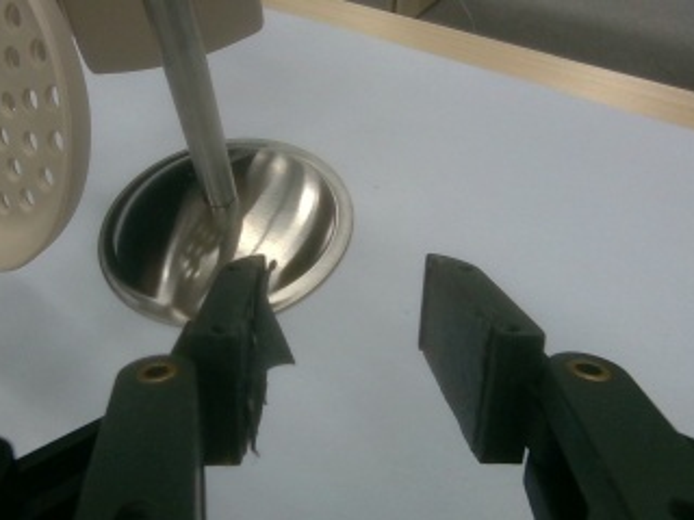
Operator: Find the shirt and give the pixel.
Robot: I don't see any shirt in this image.
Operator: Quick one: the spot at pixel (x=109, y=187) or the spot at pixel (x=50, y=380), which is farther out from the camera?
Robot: The spot at pixel (x=109, y=187).
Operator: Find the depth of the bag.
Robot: The camera can't see the bag from here.
